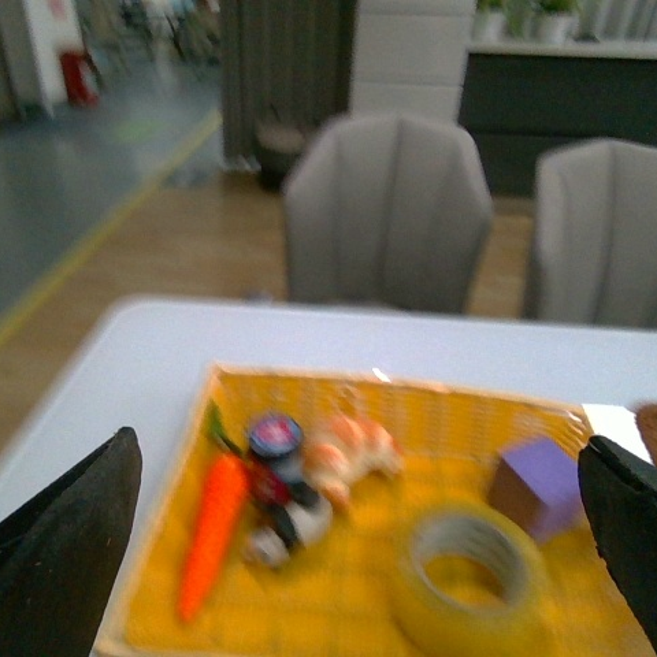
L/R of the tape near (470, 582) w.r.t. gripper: right
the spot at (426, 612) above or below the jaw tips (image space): below
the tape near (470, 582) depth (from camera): 41 cm
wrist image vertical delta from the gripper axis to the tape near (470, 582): down by 30 cm
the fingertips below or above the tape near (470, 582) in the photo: above
